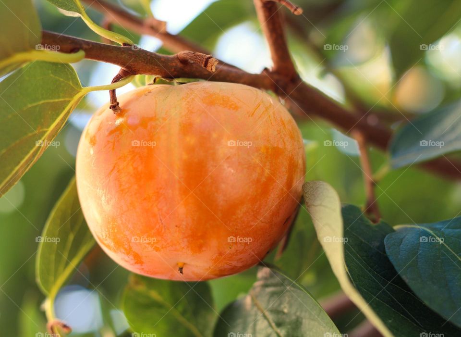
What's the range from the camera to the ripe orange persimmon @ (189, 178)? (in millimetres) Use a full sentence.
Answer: The ripe orange persimmon @ (189, 178) lies at roughly 198 mm from the camera.
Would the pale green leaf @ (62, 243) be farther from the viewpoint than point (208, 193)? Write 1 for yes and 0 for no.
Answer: 1
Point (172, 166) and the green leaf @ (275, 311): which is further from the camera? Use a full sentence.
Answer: Depth comparison of point (172, 166) and the green leaf @ (275, 311): the farther is the green leaf @ (275, 311).
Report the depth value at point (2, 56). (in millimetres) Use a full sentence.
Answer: Judging by eye, point (2, 56) is 184 mm from the camera.
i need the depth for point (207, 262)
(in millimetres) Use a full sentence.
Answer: Measured from the camera, point (207, 262) is 208 mm away.
